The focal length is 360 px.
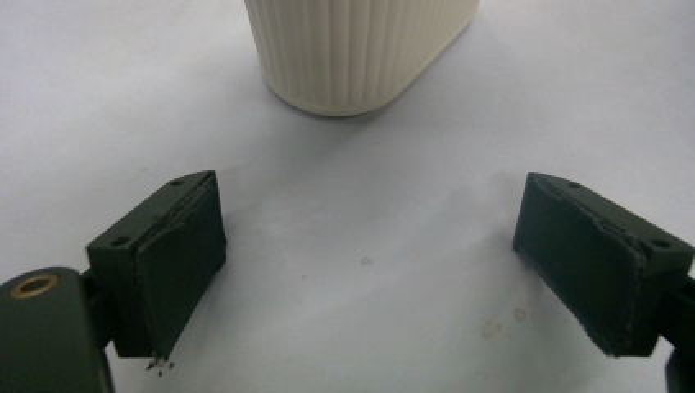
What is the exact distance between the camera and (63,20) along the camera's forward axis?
14.2 centimetres

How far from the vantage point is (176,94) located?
0.126 metres

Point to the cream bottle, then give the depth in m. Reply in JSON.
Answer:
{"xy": [353, 49], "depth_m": 0.096}

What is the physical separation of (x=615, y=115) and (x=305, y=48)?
4.35 inches

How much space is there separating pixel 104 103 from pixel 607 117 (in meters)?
0.177

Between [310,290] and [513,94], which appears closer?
[310,290]

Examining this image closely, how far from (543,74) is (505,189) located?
0.054 m

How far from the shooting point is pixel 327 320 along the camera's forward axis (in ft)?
0.308

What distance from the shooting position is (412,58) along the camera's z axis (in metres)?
0.114

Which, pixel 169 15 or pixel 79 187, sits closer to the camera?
pixel 79 187

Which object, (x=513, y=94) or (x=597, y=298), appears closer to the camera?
(x=597, y=298)

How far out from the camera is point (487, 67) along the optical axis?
5.26 inches

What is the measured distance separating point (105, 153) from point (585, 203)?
0.444 ft

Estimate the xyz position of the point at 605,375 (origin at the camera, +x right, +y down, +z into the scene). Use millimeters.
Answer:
(64, 44, 87)

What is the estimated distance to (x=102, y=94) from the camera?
0.126 metres

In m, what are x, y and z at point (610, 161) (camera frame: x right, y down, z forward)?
(0.087, -0.012, 0.117)

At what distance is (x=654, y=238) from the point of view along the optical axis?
60 millimetres

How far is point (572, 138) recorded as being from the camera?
121 mm
